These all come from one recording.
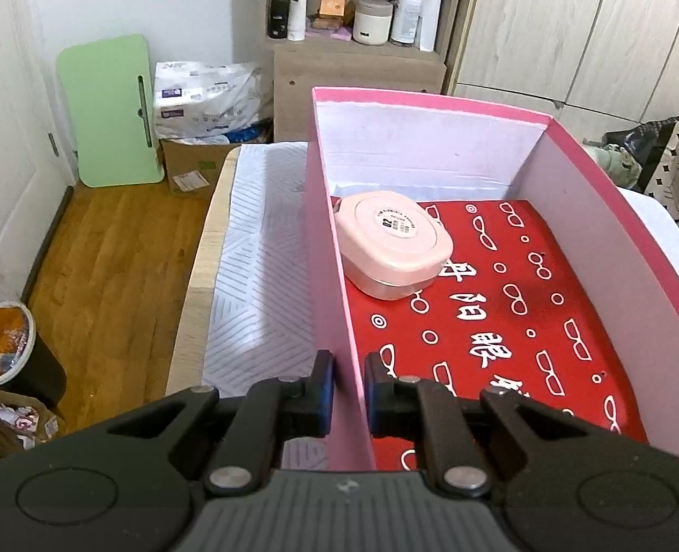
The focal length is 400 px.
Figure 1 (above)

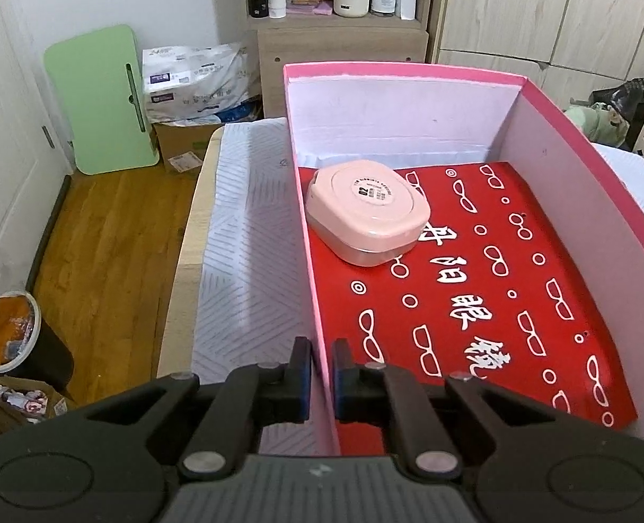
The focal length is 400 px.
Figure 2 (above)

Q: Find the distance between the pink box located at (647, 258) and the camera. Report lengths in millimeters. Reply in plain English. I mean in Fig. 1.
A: The pink box located at (647, 258) has a depth from the camera of 204 millimetres.
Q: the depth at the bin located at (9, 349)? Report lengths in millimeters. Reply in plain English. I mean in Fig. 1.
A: The range from the camera to the bin located at (9, 349) is 671 millimetres.
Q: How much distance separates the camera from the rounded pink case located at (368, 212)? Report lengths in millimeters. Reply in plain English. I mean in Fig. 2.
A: Along the camera's viewing axis, the rounded pink case located at (368, 212) is 245 millimetres out.
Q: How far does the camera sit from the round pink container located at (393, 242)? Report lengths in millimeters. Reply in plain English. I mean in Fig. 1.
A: Looking through the camera, the round pink container located at (393, 242) is about 248 millimetres away.
